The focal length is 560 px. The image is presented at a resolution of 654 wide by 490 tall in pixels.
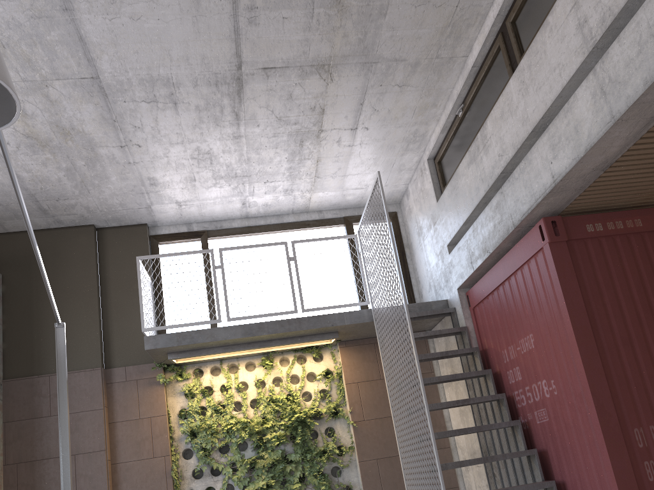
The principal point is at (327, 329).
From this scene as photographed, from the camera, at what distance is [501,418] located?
19.1ft

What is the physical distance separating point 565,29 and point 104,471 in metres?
6.38

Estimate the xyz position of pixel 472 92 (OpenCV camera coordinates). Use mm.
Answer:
(1480, -2411, 5704)

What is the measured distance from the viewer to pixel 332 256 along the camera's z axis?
8034 mm

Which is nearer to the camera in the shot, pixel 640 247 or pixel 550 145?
pixel 550 145

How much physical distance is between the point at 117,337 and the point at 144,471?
174cm

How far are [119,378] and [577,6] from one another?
612cm

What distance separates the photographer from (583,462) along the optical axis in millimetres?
4659

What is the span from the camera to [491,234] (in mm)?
5523

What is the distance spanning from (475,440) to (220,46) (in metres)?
4.95

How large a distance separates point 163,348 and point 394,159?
3706 millimetres

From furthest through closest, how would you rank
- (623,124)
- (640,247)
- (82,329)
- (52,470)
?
1. (82,329)
2. (52,470)
3. (640,247)
4. (623,124)

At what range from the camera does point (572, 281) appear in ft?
15.2

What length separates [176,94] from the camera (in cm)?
540

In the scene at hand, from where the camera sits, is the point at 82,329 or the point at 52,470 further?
the point at 82,329

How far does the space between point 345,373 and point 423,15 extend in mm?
4185

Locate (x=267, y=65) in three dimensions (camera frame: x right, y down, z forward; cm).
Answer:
(-55, -246, 521)

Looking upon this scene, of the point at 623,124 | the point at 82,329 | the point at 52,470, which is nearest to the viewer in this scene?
the point at 623,124

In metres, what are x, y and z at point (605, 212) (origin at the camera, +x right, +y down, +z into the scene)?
(2.42, -1.01, 4.86)

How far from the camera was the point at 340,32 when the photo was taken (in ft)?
16.3

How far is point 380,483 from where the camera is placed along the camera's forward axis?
7027 millimetres

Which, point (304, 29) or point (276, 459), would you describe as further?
point (276, 459)

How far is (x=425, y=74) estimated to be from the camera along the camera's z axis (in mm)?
5682
